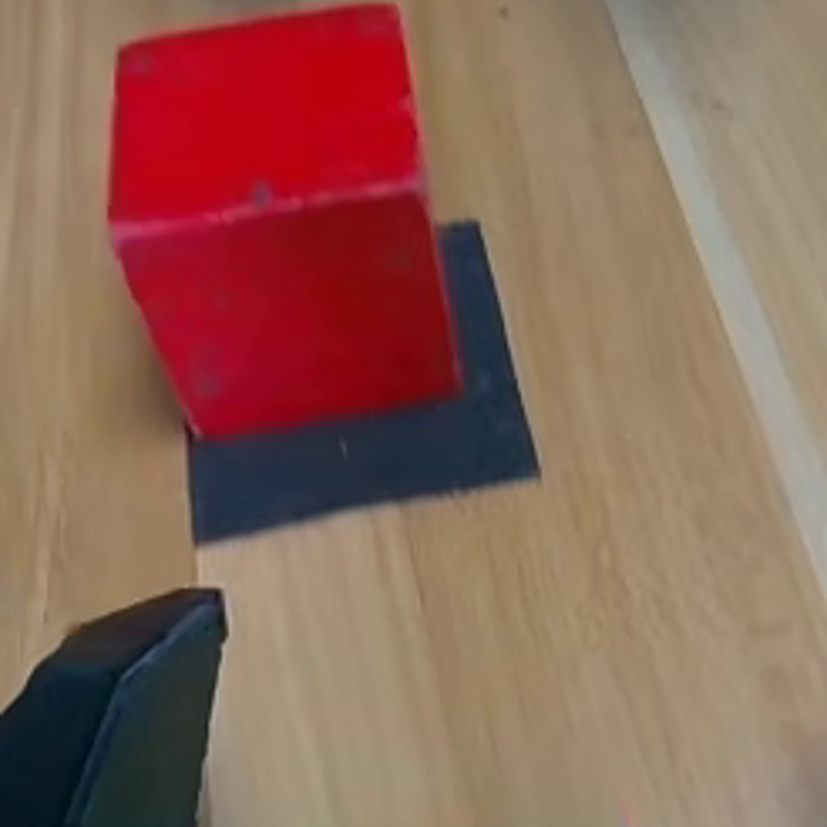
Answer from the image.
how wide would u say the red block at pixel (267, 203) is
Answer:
4.0 cm
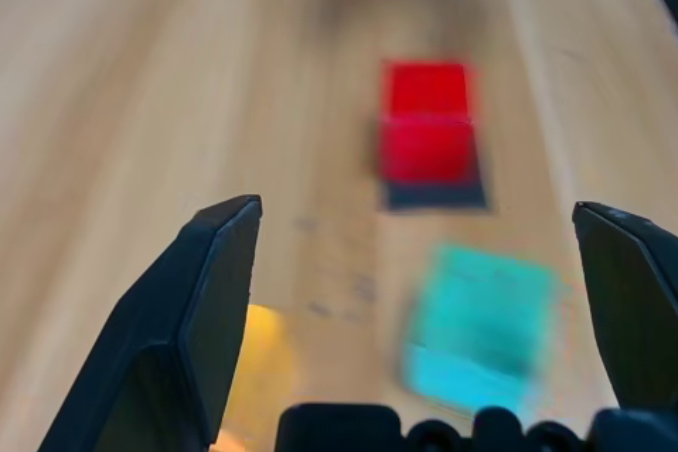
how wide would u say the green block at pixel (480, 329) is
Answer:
4.2 cm
